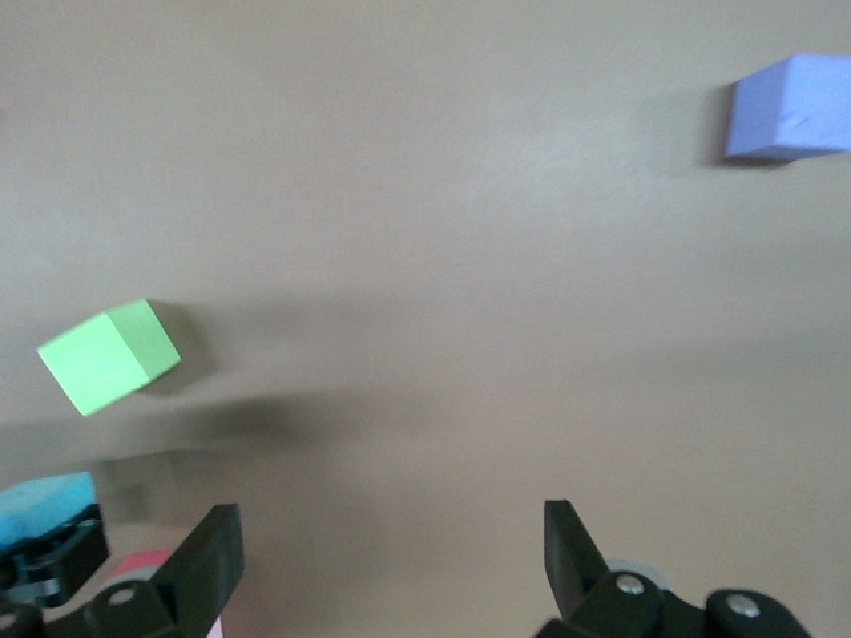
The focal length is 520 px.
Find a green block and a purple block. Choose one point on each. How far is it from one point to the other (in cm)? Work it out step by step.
Green block: at (108, 358), depth ≈ 37.4 cm
Purple block: at (790, 116), depth ≈ 35.6 cm
Gap across the image ≈ 51.6 cm
Depth gap = 37.4 − 35.6 = 1.8 cm
Total distance = √(gap across the image² + depth gap²) = √(51.6² + 1.8²) = 51.6 cm
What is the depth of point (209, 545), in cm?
12.5
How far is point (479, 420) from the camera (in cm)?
45.3
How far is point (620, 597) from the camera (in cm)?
10.1
